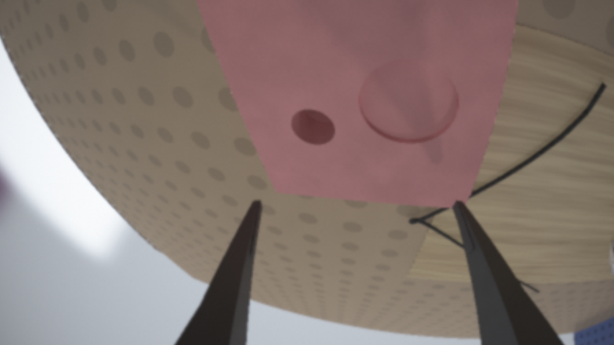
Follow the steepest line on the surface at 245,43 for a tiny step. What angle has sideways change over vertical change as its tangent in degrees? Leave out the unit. 90
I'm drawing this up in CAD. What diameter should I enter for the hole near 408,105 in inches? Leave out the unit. 1.8
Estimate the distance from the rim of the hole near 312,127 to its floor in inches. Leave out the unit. 0.8
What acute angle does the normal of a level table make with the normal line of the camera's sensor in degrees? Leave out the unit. 52
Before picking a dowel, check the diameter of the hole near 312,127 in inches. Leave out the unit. 0.9
